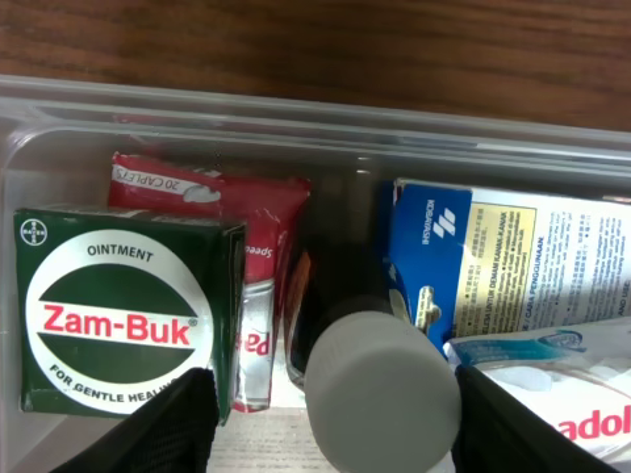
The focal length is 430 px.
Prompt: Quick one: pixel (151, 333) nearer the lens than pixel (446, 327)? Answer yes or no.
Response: yes

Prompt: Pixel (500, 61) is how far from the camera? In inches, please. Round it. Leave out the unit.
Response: 7

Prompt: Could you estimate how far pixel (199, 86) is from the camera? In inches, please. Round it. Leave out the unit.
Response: 7

